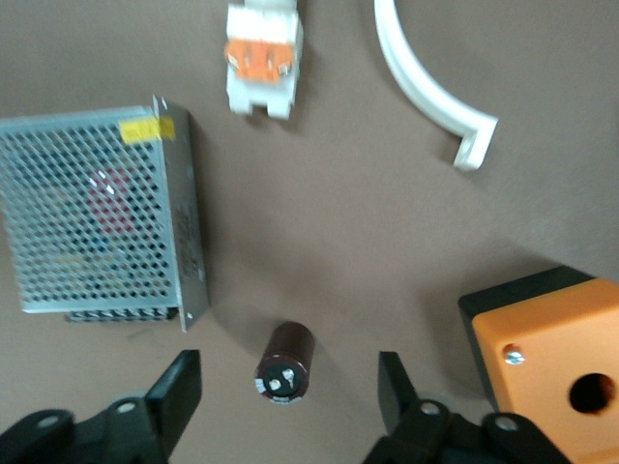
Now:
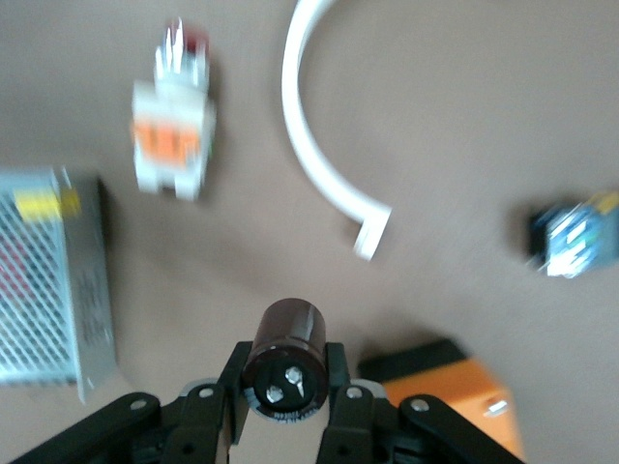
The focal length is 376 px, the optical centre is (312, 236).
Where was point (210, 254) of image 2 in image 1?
[301, 184]
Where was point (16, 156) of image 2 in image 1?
[113, 97]
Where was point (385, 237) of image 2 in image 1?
[487, 155]
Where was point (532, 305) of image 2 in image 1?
out of view
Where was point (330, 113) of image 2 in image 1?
[423, 24]
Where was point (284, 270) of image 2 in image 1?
[378, 197]
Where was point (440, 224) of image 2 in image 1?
[550, 137]
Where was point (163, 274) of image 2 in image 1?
[254, 207]
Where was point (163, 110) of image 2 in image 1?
[258, 23]
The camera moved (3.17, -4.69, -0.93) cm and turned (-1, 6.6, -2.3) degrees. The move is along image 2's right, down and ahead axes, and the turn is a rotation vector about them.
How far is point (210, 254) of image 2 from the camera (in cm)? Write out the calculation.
Match in image 1: (301, 184)
Lens distortion: small
With the camera's turn undone = (301, 184) rotated by (1, -6.6, 2.3) degrees = (260, 175)
Shift in y = 175 − 254 = -79 px
Pixels from centre = 175 − 236 = -61 px
Depth = (focal length × move down − pixels from centre × move ahead) / shift = (376 × (-4.69) − (-61) × (-0.93)) / (-79) = (-1763.44 − 56.73) / (-79) = -1820.17 / (-79) = 23.0 cm
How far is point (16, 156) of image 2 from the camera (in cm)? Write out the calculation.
Match in image 1: (113, 97)
Lens distortion: small
With the camera's turn undone = (113, 97) rotated by (1, -6.6, 2.3) degrees = (59, 70)
Shift in y = 70 − 156 = -86 px
Pixels from centre = 70 − 236 = -166 px
Depth = (focal length × move down − pixels from centre × move ahead) / shift = (376 × (-4.69) − (-166) × (-0.93)) / (-86) = (-1763.44 − 154.38) / (-86) = -1917.82 / (-86) = 22.3 cm
